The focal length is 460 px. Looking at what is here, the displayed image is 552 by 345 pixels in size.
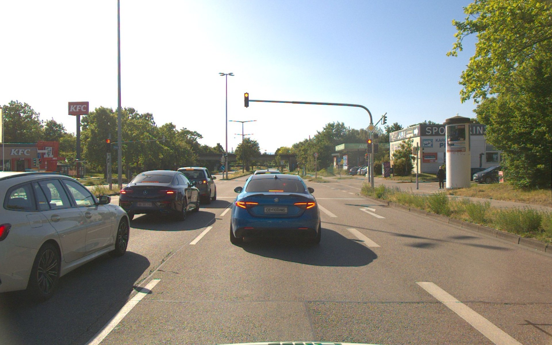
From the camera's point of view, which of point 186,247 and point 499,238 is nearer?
point 186,247

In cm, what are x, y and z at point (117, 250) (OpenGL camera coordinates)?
(-277, -132, -789)

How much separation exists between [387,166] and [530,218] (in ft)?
165

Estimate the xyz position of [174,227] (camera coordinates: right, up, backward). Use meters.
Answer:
(-2.81, -1.46, -12.33)

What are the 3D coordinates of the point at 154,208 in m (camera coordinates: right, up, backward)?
(-3.48, -1.03, -12.84)

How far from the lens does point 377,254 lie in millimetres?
8620

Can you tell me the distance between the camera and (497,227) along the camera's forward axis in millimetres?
11693

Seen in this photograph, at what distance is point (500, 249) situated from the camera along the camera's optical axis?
9349 mm

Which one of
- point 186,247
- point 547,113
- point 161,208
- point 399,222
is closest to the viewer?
point 186,247

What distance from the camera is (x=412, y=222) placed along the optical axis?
46.5ft

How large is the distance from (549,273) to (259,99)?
23.3 metres

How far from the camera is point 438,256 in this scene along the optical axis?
8.53 metres

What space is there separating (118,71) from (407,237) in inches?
962

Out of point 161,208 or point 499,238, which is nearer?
point 499,238

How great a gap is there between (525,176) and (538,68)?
4.48 meters

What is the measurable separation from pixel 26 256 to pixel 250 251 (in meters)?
4.48

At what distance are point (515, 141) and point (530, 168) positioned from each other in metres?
1.28

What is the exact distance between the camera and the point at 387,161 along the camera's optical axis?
60213 mm

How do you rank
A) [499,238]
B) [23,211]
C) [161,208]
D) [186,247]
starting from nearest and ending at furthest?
[23,211]
[186,247]
[499,238]
[161,208]

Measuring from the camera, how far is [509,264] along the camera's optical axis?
311 inches

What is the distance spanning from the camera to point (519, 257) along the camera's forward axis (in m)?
8.56

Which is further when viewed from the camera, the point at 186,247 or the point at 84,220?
the point at 186,247

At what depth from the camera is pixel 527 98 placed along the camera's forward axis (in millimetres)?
18666
